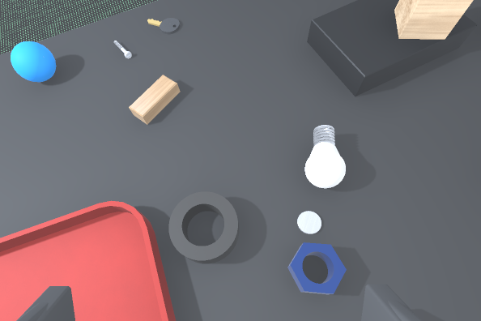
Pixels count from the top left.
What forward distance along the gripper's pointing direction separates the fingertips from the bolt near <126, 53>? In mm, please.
248
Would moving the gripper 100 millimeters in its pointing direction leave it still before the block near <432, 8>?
yes
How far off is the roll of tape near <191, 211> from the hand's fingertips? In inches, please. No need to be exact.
5
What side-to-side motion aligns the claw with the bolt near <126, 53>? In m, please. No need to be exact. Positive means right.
-0.10
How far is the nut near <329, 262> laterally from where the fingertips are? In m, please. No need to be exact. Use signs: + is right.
0.08
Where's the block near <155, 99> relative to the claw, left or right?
left
